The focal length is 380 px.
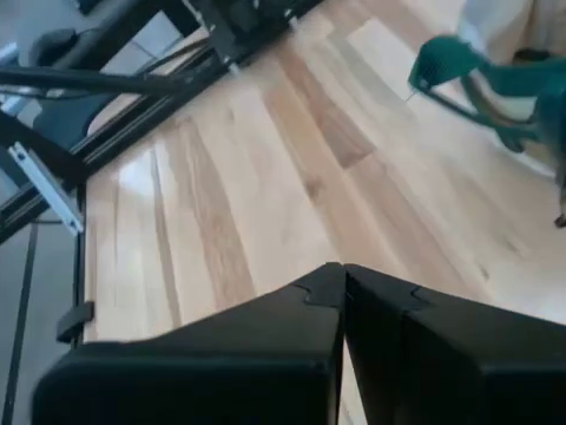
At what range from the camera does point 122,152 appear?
62.5 cm

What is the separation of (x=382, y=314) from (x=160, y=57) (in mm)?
747

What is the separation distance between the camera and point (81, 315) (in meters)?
0.475

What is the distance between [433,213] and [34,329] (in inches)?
87.94

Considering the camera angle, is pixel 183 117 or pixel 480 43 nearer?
pixel 480 43

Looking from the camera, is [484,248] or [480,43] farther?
[484,248]

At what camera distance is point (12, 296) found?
223.0 centimetres

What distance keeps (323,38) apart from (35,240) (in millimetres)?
2473

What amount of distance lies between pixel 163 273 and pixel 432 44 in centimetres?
36.4

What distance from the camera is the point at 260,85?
0.522 meters

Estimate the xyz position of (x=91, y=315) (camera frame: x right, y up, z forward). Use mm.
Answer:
(-228, -123, 470)

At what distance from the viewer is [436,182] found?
32.5 centimetres

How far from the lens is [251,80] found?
1.763 ft

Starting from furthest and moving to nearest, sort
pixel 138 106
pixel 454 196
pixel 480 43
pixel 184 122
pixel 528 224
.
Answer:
1. pixel 138 106
2. pixel 184 122
3. pixel 454 196
4. pixel 528 224
5. pixel 480 43

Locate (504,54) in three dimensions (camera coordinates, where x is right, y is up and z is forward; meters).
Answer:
(0.144, 0.103, 0.240)

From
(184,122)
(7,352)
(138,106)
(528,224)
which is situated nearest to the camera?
(528,224)

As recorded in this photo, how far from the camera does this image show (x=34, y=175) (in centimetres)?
57.1

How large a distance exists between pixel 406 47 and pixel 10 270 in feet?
8.798

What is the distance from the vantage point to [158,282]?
17.39 inches

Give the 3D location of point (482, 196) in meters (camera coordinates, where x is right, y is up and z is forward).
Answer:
(0.161, 0.013, 0.298)

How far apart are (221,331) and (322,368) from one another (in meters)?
0.018

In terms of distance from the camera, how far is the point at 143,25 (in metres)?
0.790

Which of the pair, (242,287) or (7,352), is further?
(7,352)
